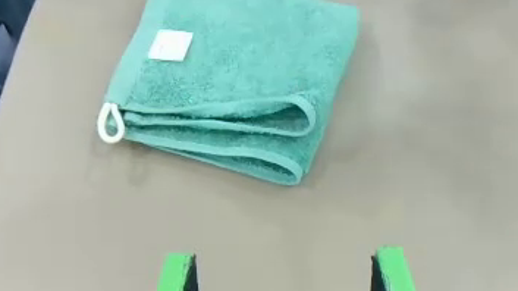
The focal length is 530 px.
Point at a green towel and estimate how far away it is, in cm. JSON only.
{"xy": [234, 75], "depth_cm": 43.6}
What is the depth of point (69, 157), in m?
0.392
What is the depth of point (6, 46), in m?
1.586
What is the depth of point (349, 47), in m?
0.436
